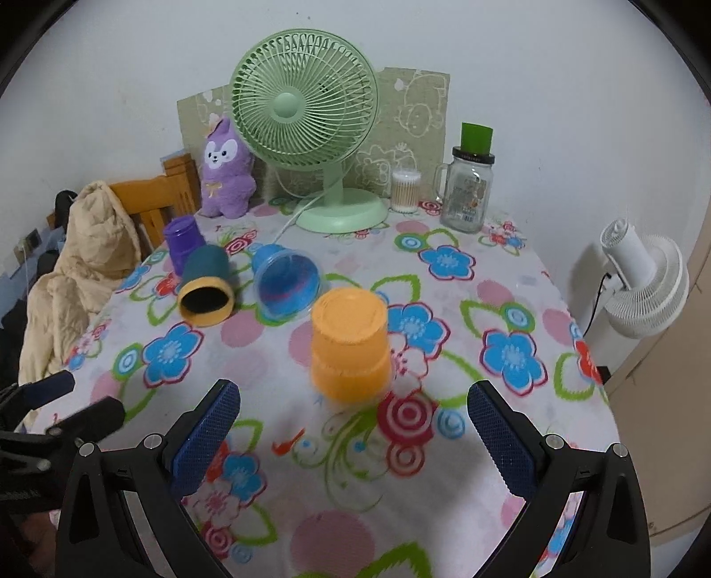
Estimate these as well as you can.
### Find the distance between the point at (252, 444) and the camera.
About 19.0 centimetres from the camera.

### Depth order question: does the point at (195, 500) come after the point at (459, 301) going away from the camera?
No

### Find the depth of the point at (350, 260).
That's 37.5 centimetres.

### Work out how far the point at (569, 330) is from the camera's viewpoint.
26.6 centimetres.

### Depth to the point at (159, 148), please.
Around 48.5 centimetres.

### So how far away from us is the point at (263, 487) in this picture?
About 16.4 centimetres from the camera.

